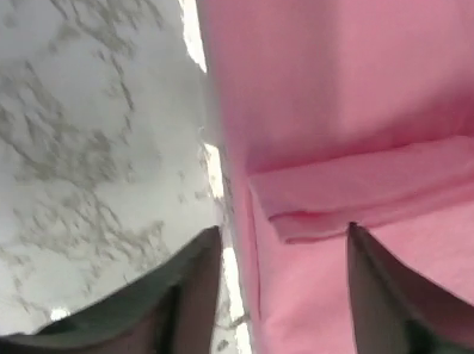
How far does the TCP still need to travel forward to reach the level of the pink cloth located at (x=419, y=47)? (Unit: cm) 7.4 cm
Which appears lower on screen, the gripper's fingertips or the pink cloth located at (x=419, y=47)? the gripper's fingertips
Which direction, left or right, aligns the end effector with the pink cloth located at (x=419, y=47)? right
